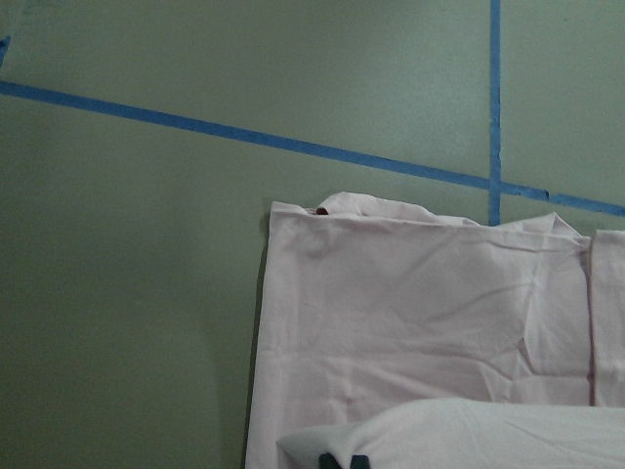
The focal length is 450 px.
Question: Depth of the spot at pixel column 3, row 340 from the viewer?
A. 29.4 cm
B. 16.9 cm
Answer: A

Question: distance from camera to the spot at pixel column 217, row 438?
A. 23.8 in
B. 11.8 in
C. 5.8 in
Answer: B

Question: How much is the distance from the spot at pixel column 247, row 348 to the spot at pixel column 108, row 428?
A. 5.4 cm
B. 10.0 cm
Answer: B

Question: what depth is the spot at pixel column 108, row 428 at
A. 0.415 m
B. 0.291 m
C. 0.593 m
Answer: B

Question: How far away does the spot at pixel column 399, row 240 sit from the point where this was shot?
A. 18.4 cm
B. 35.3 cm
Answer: B

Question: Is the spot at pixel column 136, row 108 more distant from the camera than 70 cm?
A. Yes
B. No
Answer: B

